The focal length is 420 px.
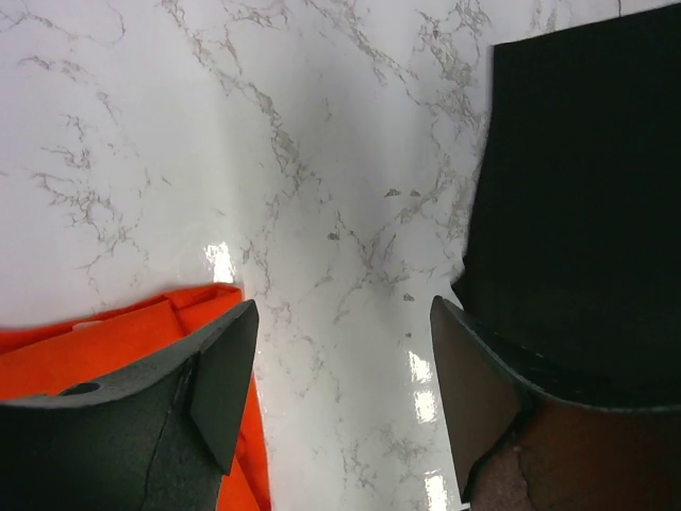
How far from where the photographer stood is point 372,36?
0.34m

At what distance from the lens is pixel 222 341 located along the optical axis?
10.9cm

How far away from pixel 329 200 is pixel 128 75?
176mm

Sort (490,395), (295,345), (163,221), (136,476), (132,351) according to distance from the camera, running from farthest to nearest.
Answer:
(295,345), (163,221), (132,351), (490,395), (136,476)

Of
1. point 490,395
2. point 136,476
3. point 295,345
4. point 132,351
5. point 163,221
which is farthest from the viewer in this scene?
point 295,345

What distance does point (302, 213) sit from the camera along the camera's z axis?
341 mm

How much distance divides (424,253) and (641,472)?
319mm

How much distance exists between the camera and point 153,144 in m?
0.31

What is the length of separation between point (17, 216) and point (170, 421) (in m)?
0.31

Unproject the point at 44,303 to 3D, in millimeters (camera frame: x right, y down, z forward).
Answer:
(-227, 35, 309)

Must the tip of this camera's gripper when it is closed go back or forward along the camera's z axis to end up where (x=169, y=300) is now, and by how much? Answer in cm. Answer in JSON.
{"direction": "forward", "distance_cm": 16.0}

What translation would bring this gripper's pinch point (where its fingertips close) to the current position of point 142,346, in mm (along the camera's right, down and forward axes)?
(-147, 46, 151)

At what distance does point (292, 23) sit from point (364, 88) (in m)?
0.07

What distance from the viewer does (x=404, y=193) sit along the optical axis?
35.6 centimetres

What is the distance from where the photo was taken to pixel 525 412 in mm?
72

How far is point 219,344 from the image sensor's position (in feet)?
0.35

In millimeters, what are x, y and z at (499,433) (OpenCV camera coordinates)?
(31, 36, 84)

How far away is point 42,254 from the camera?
0.31 meters

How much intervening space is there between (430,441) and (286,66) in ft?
1.14

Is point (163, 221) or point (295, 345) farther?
point (295, 345)

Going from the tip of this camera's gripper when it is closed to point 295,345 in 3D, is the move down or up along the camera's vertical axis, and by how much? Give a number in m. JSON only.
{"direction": "down", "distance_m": 0.055}

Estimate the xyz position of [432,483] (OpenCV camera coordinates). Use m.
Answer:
(0.081, 0.212, 0.388)

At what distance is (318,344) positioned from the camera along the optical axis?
13.92 inches

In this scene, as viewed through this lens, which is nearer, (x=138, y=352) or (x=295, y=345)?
(x=138, y=352)

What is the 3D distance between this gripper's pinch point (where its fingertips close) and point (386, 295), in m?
0.22

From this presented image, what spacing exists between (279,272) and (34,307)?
0.601 feet
